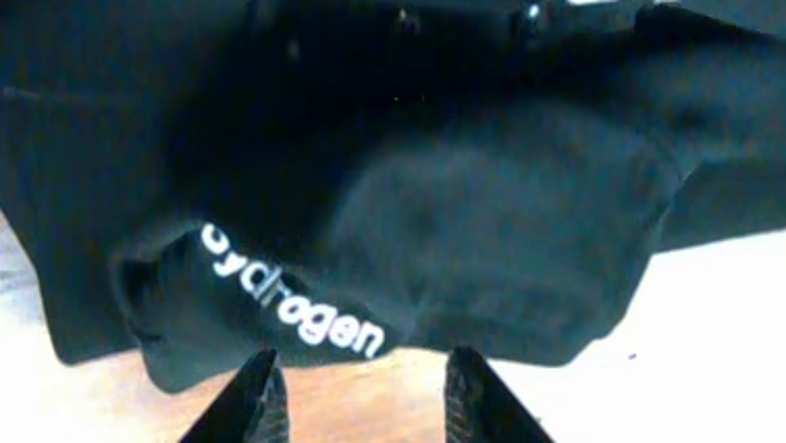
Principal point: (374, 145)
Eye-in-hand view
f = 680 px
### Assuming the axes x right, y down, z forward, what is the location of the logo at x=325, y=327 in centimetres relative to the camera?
(-1.2, 4.6, 17.2)

